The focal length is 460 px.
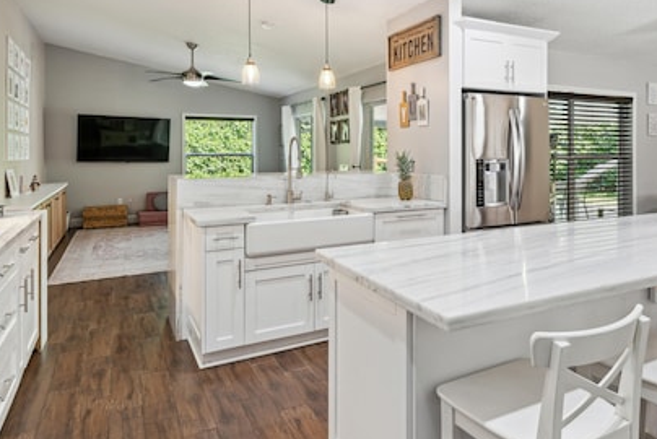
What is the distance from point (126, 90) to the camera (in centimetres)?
880

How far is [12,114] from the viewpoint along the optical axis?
17.7 feet

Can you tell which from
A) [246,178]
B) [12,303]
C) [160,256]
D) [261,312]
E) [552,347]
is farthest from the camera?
[160,256]

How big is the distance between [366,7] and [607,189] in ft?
11.7

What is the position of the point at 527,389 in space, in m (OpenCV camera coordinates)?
(0.57, 0.48, 1.30)

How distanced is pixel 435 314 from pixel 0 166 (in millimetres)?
5173

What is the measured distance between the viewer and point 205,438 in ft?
7.59

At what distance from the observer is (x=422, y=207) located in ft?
11.4

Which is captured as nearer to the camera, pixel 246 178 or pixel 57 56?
pixel 246 178

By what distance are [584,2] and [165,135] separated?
7.64 metres

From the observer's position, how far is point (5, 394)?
245cm

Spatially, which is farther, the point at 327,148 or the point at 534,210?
the point at 327,148

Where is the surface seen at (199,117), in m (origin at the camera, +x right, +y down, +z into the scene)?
(-2.49, -2.05, 9.37)

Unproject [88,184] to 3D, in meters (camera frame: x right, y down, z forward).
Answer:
(-4.15, -0.68, 8.77)

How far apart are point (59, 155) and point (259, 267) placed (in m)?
7.04

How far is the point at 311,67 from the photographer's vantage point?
6288mm

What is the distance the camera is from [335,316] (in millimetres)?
1766

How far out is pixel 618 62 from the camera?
15.9ft

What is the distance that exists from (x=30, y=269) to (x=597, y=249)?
3007 millimetres

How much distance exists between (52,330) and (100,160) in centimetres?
569

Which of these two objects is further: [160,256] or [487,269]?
[160,256]

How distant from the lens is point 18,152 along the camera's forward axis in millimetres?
5816

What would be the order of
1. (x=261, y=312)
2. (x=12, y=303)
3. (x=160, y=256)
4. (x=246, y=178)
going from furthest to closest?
(x=160, y=256) → (x=246, y=178) → (x=261, y=312) → (x=12, y=303)
